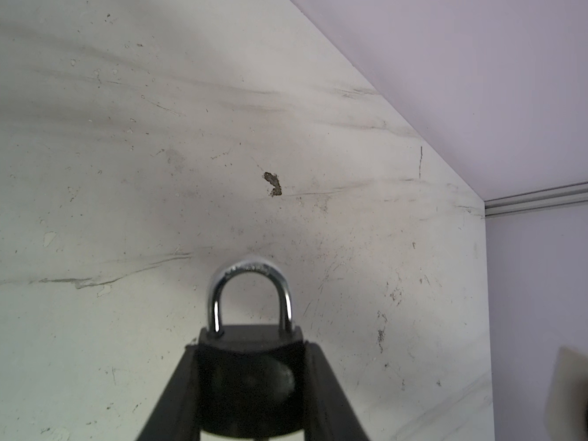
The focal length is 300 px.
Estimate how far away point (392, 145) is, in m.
0.531
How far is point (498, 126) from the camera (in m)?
0.552
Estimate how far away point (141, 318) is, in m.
0.249
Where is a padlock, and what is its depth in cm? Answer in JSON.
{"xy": [251, 359], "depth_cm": 8.0}
